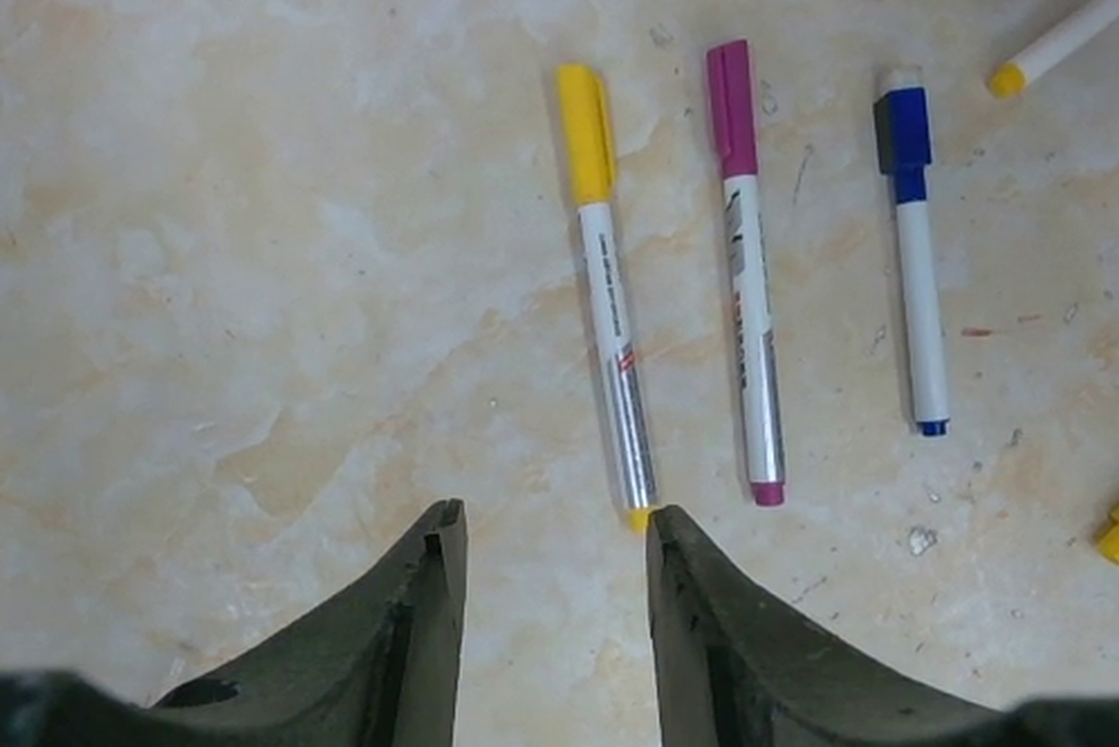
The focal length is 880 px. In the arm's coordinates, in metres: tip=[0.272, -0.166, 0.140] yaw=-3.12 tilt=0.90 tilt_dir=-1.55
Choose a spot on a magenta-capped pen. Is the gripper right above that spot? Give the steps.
Magenta-capped pen: pixel (729, 68)
Going straight down, the gripper lands at: (569, 490)
Offset right in the image ≈ 0.049 m
Offset up in the image ≈ 0.125 m
Image right, in the arm's axes = (cos(yaw), sin(yaw)) = (cos(-3.12), sin(-3.12)) = (-1.000, -0.022)
Image up, in the arm's axes = (-sin(yaw), cos(yaw)) = (0.022, -1.000)
Move = offset right * image right + offset up * image up = 0.049 * (-1.000, -0.022) + 0.125 * (0.022, -1.000) = (-0.046, -0.126) m
New position = tip + move = (0.272, -0.166) + (-0.046, -0.126) = (0.226, -0.292) m
Length of the move = sqrt((-0.046)^2 + (-0.126)^2) = 0.134 m
Lined up (within 0.02 m)? 0.134 >= 0.02, so no
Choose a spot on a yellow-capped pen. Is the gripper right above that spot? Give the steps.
Yellow-capped pen: pixel (579, 88)
Going straight down, the gripper lands at: (569, 490)
Offset right in the image ≈ 0.005 m
Offset up in the image ≈ 0.119 m
Image right, in the arm's axes = (cos(yaw), sin(yaw)) = (cos(-3.12), sin(-3.12)) = (-1.000, -0.022)
Image up, in the arm's axes = (-sin(yaw), cos(yaw)) = (0.022, -1.000)
Move = offset right * image right + offset up * image up = 0.005 * (-1.000, -0.022) + 0.119 * (0.022, -1.000) = (-0.002, -0.119) m
New position = tip + move = (0.272, -0.166) + (-0.002, -0.119) = (0.270, -0.285) m
Length of the move = sqrt((-0.002)^2 + (-0.119)^2) = 0.119 m
Lined up (within 0.02 m)? 0.119 >= 0.02, so no
